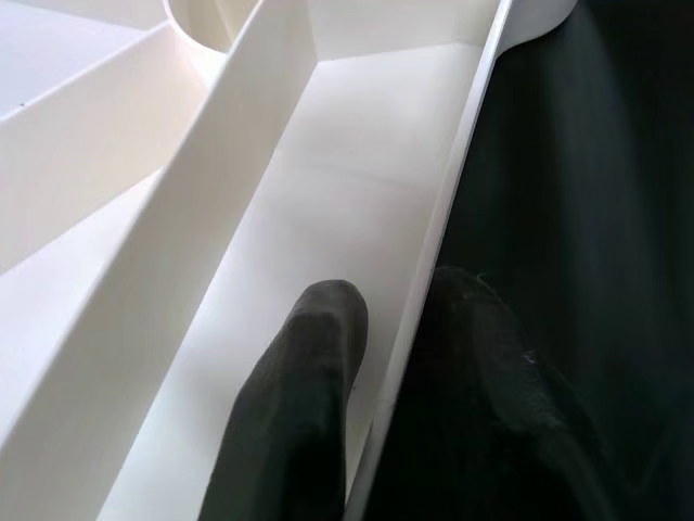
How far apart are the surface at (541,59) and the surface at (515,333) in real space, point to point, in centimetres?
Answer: 13 cm
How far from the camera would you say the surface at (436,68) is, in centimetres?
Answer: 16 cm
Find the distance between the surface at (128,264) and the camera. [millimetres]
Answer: 97 mm
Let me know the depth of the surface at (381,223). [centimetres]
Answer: 13 cm
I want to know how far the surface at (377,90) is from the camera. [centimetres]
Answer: 15 cm
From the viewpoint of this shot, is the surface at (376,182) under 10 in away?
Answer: yep
